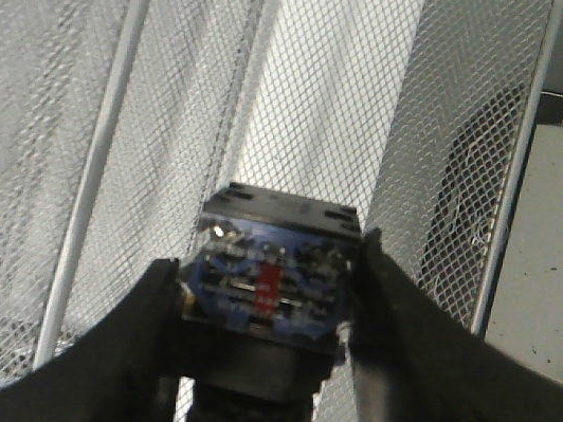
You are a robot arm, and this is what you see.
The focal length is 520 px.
lens-to-spot at pixel (373, 334) distance:
10.2 cm
camera-to-spot at pixel (184, 162) distance:
31.3 cm
deeper object, the spot at pixel (146, 330) vs the spot at pixel (179, 40):
the spot at pixel (179, 40)
more distant: the spot at pixel (75, 375) or the spot at pixel (192, 23):
the spot at pixel (192, 23)
the spot at pixel (228, 309) range from camera:
11.0 cm
